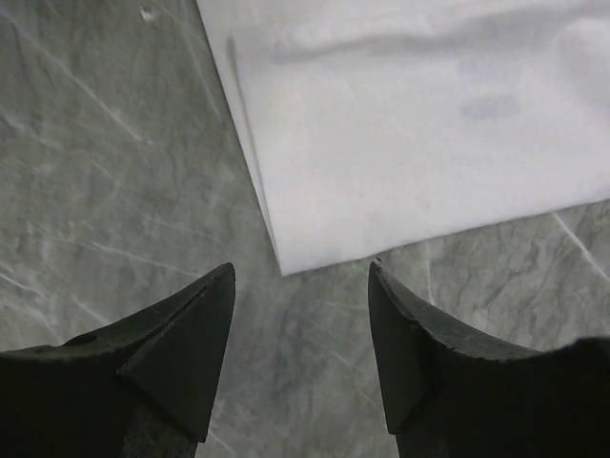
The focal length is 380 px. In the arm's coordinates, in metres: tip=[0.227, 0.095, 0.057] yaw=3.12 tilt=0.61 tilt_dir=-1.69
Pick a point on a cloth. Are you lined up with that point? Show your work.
Cloth: pixel (417, 123)
Spot straight below the gripper: (297, 237)
Error right in the picture ~ 0.061 m
Error up in the picture ~ 0.057 m
Picture right, in the arm's axes = (cos(yaw), sin(yaw)) = (cos(3.12), sin(3.12)) = (-1.000, 0.022)
Picture up, in the arm's axes = (-sin(yaw), cos(yaw)) = (-0.022, -1.000)
Move = error right * picture right + error up * picture up = 0.061 * (-1.000, 0.022) + 0.057 * (-0.022, -1.000) = (-0.062, -0.056) m
Target = tip + move = (0.227, 0.095) + (-0.062, -0.056) = (0.165, 0.039) m
Distance to move = sqrt((-0.062)**2 + (-0.056)**2) = 0.084 m
Lined up (within 0.02 m)? 0.084 >= 0.02, so no
